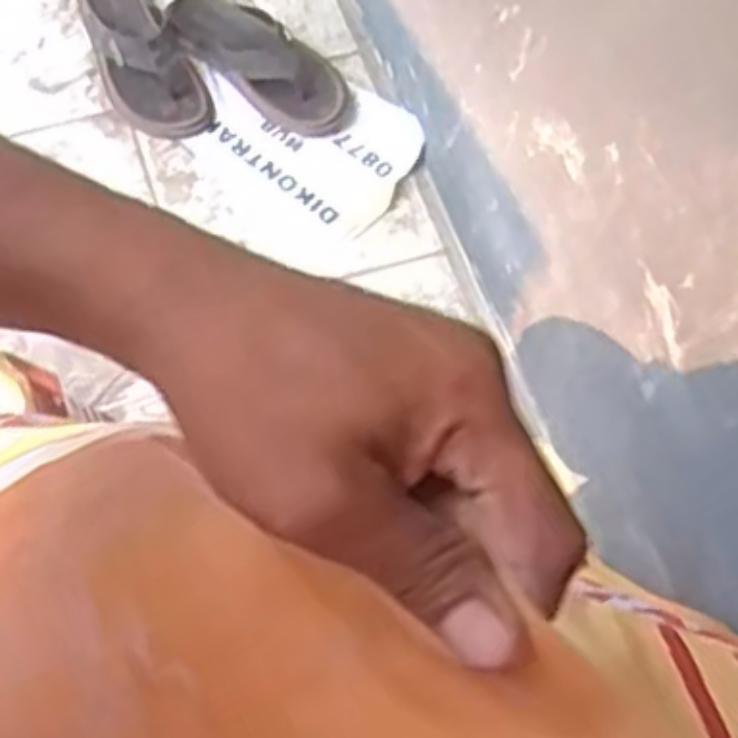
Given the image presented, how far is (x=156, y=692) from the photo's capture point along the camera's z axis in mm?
366

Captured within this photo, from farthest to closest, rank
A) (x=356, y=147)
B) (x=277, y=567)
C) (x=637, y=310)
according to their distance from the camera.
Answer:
(x=356, y=147) > (x=637, y=310) > (x=277, y=567)

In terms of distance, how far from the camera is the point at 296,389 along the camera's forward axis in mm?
292

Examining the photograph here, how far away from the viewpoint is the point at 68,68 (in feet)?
4.628

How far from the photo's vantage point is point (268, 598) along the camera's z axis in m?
0.333

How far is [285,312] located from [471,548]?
0.080 metres

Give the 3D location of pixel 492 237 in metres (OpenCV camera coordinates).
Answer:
(0.127, -0.138, 1.220)

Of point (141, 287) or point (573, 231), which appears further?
point (573, 231)

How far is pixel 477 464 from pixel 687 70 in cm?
59.6

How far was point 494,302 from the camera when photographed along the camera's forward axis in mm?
1256

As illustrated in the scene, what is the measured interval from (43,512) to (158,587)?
94 millimetres

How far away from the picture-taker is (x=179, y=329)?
30.0 cm

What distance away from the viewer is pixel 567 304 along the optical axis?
1.097 metres

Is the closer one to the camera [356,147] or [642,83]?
[642,83]

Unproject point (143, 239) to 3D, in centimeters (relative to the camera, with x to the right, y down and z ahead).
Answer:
(-6.3, -3.6, 31.4)

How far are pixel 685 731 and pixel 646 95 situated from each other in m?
0.638

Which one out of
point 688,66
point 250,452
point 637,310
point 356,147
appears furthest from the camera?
point 356,147

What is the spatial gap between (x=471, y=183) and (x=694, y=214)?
415 mm

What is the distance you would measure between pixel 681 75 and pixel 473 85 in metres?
0.368

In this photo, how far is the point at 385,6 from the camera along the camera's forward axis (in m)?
1.366

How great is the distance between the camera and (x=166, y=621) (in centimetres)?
35.7

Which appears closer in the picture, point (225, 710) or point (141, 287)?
point (141, 287)

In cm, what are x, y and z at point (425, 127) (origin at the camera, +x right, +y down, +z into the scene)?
(6.4, -27.9, 133.5)
